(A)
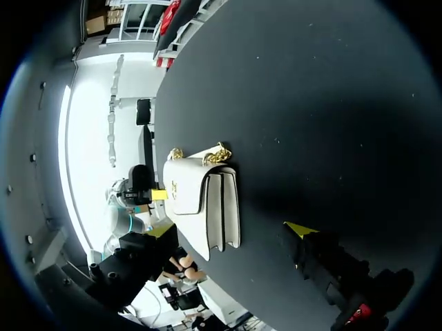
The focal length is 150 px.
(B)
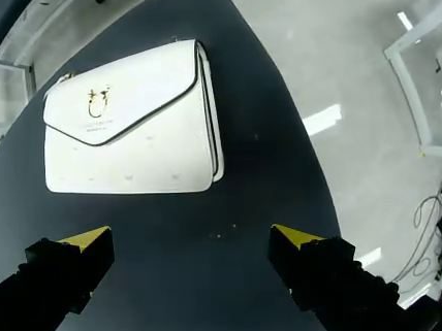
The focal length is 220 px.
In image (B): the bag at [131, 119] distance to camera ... 0.16 m.
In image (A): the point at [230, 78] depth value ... 0.17 m.
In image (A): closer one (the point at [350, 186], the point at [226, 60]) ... The point at [350, 186].
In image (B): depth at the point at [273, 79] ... 0.20 m.
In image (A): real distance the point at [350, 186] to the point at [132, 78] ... 3.55 m.
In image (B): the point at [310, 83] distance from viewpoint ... 0.88 m.
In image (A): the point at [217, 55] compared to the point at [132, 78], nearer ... The point at [217, 55].
